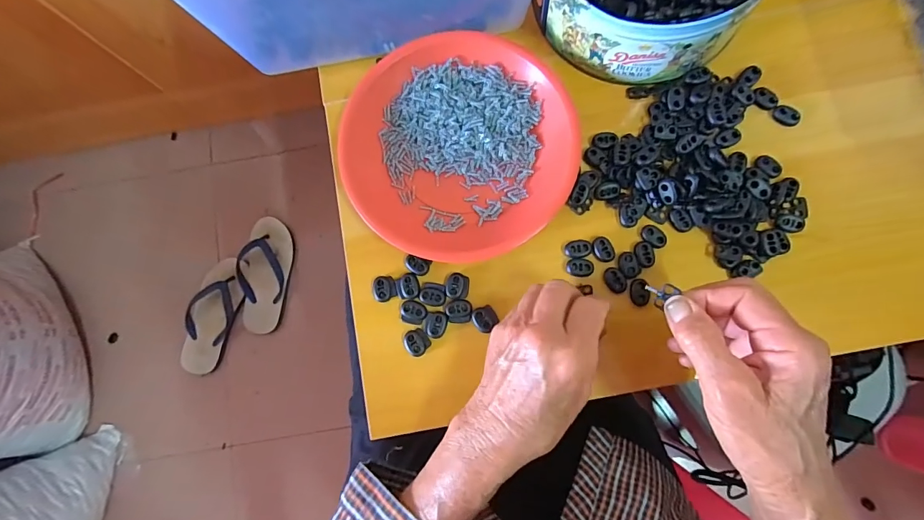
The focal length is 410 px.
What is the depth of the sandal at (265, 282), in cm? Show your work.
Edge pixels: (273, 216), (251, 332)
Real size ≈ 24.6 cm
Size in the image = √((273 - 251)² + (332 - 216)²) = 118 px
Depth = focal length × real size / size in the image = 410 × 24.6 / 118 = 85.5 cm
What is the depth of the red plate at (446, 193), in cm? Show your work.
Edge pixels: (336, 146), (581, 146)
Real size ≈ 20.8 cm
Size in the image = 581 - 336 = 245 px
Depth = focal length × real size / size in the image = 410 × 20.8 / 245 = 34.8 cm
